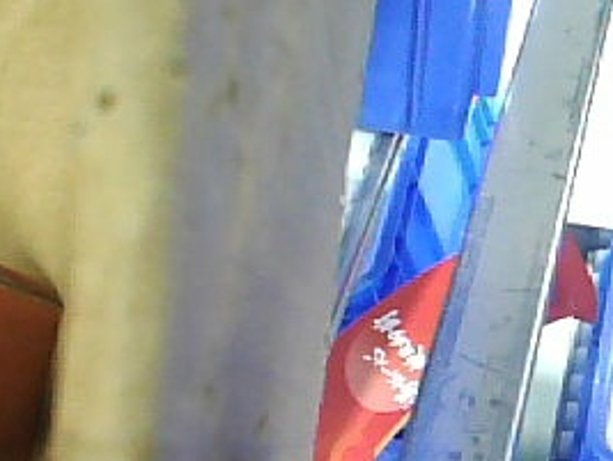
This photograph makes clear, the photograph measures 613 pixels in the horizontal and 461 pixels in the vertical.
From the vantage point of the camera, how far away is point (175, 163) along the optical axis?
7.5 cm

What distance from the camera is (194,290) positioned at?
0.082 m

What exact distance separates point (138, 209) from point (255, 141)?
0.093ft

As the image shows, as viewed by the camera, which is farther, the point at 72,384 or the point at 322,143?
the point at 322,143

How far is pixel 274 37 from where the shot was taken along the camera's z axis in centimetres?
10.5

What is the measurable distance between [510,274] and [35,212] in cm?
23.6

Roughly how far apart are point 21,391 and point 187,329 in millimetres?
148

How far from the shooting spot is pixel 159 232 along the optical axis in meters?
0.074

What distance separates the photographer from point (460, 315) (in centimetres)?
43.9

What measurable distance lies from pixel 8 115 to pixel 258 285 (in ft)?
0.578

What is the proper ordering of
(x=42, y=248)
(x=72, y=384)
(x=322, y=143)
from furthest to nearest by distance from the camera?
(x=42, y=248) > (x=322, y=143) > (x=72, y=384)

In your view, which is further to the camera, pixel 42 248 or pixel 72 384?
pixel 42 248

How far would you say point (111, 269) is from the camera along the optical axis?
74mm

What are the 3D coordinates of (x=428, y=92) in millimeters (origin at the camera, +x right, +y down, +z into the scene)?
(66, -76, 641)

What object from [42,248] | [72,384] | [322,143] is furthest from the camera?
[42,248]

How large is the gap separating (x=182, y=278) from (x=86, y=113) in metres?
0.013

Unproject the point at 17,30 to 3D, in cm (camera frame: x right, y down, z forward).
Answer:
(-7.2, -5.0, 27.8)

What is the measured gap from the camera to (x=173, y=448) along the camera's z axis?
0.255 ft

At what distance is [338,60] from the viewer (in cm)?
15.8

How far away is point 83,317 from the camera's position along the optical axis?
2.92 inches

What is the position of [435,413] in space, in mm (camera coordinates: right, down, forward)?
(47, 68, 421)
